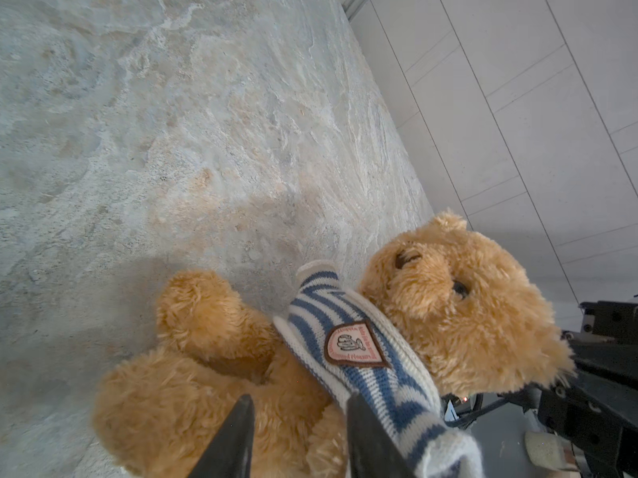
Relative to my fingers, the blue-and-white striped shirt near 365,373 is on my right.
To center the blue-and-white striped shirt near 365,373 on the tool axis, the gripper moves 39 millimetres right and 37 millimetres down.
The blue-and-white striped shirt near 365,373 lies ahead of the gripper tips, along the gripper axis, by 46 millimetres.
